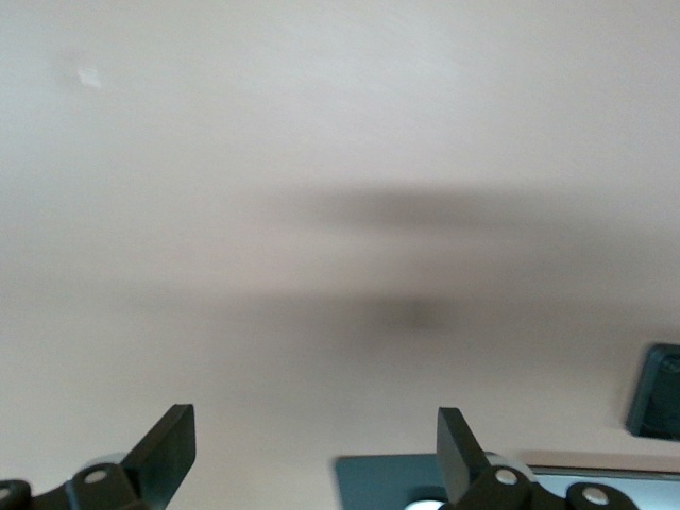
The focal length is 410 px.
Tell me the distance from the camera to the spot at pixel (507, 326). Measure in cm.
34.1 cm

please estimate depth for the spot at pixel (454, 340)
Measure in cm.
35.1 cm

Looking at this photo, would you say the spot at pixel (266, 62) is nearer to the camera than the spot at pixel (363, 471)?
yes

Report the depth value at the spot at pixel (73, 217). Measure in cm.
36.4 cm

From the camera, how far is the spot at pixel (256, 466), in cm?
42.1 cm

